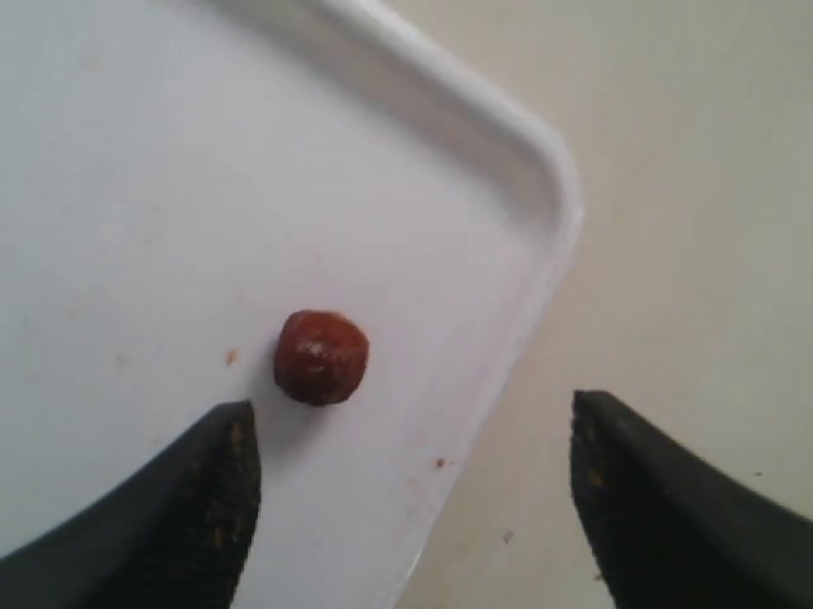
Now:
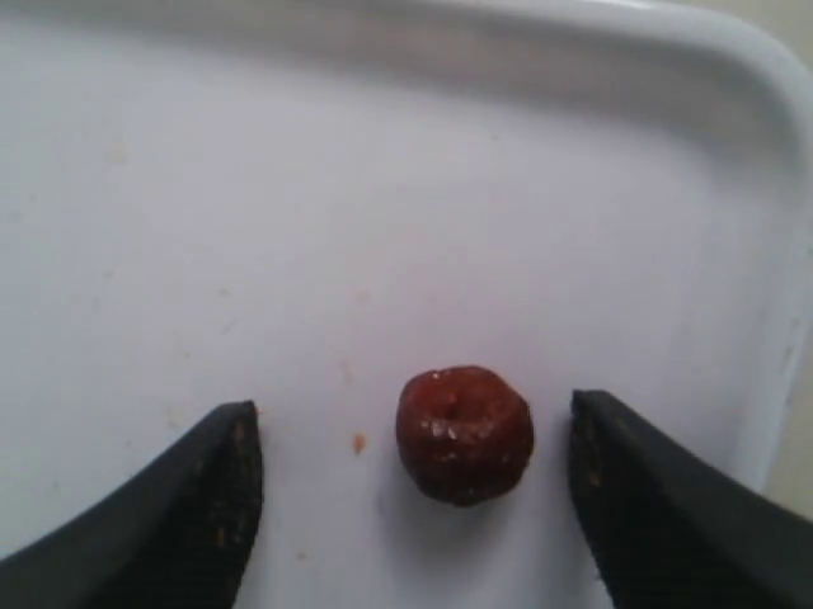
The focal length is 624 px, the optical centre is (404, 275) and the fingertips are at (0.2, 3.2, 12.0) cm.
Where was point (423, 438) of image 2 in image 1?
[302, 354]
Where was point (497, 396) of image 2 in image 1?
[352, 334]
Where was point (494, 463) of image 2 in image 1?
[346, 377]
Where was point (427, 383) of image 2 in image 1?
[307, 317]
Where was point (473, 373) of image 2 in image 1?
[336, 317]
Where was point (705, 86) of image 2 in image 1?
[511, 161]
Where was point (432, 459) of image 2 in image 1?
[307, 369]
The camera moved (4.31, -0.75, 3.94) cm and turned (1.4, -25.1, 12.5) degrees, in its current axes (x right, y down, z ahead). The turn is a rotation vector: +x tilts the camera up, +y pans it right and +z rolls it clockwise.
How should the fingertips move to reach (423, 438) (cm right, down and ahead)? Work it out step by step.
In image 1: (302, 354)
Lens distortion: small
With the camera's turn undone = (302, 354) rotated by (-1.4, 25.1, -12.5) degrees = (601, 363)
Disparity in x = 601 - 423 = 178 px
Pixels from centre = 601 - 404 = 197 px
Depth = (focal length * move right - pixels from centre * move ahead) / disparity = (624 * 4.31 - 197 * 3.94) / 178 = (2689.44 - 776.18) / 178 = 1913.26 / 178 = 10.7 cm
Right of the camera = (x - centre x) * depth / focal length = (423 - 404) * 10.7 / 624 = 0.3 cm
Down from the camera = (y - centre y) * depth / focal length = (438 - 275) * 10.7 / 624 = 2.8 cm
Offset = (right, down, depth) - fingertips = (0.3, 2.8, 10.7) - (0.2, 3.2, 12.0) = (0.1, -0.4, -1.3) cm
Would closing now pinch that exact spot? yes
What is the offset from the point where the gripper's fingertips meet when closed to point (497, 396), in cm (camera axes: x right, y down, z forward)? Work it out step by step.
In image 1: (352, 334)
Lens distortion: small
With the camera's turn undone = (352, 334) rotated by (-1.4, 25.1, -12.5) degrees = (651, 333)
Disparity in x = 651 - 497 = 154 px
Pixels from centre = 651 - 404 = 247 px
Depth = (focal length * move right - pixels from centre * move ahead) / disparity = (624 * 4.31 - 247 * 3.94) / 154 = (2689.44 - 973.18) / 154 = 1716.26 / 154 = 11.1 cm
Right of the camera = (x - centre x) * depth / focal length = (497 - 404) * 11.1 / 624 = 1.7 cm
Down from the camera = (y - centre y) * depth / focal length = (396 - 275) * 11.1 / 624 = 2.2 cm
Offset = (right, down, depth) - fingertips = (1.7, 2.2, 11.1) - (0.2, 3.2, 12.0) = (1.5, -1.0, -0.9) cm
Would closing now pinch that exact spot? maybe
